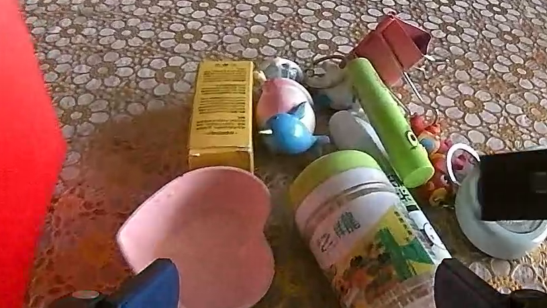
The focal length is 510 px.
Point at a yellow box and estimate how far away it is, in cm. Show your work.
Location: (223, 116)
Opposite edges: (190, 113), (253, 116)
Size in pixels = √((253 - 190)² + (116 - 113)²) = 63 px
Physical size ≈ 3.1 cm
Depth = focal length · physical size / size in pixels = 510 · 3.1 / 63 = 25.1 cm
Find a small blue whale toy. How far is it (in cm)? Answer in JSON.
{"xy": [293, 133], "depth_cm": 24.6}
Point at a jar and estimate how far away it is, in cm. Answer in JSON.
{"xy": [366, 242], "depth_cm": 18.5}
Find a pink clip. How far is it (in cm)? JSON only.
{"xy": [389, 42], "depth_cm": 28.1}
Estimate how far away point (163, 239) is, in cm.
21.5
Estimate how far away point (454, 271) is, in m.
0.127
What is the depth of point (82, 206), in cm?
24.0
